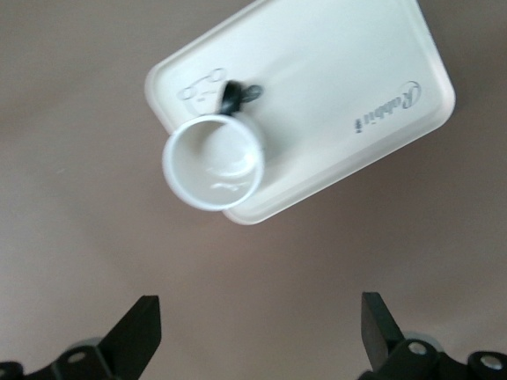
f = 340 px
[INFO] tool tip to the cup: 274 millimeters
